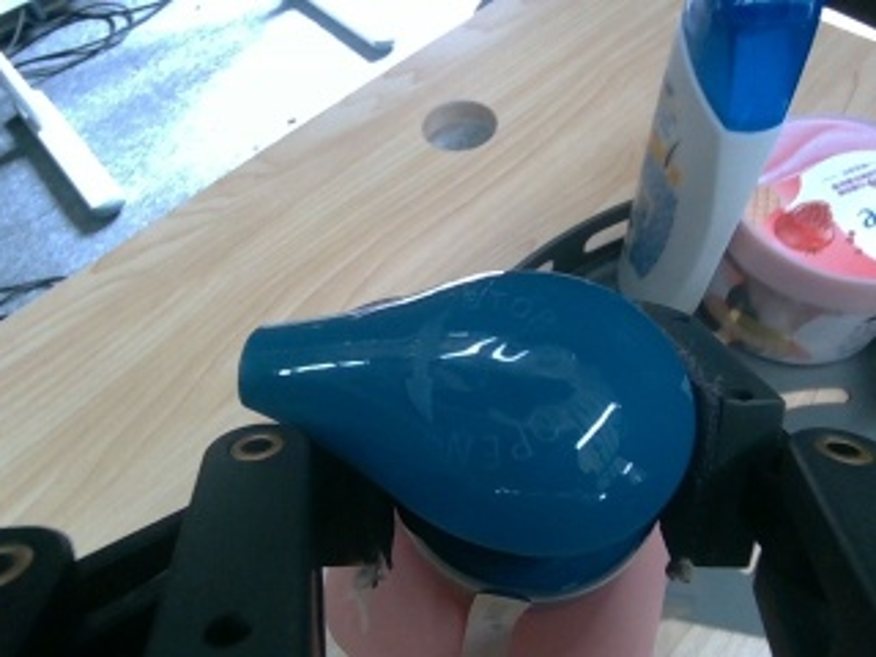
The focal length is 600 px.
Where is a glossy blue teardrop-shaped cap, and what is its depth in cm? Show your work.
Pixel: (494, 390)
Edges: (466, 280), (466, 540)
Apparent span = 540 - 280 = 260 px
Actual span ≈ 3.4 cm
Distance from the camera = focal length × actual span / apparent span = 600 × 3.4 / 260 = 7.8 cm
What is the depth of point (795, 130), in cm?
27.0
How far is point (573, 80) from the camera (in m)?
0.41
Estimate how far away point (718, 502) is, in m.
0.08
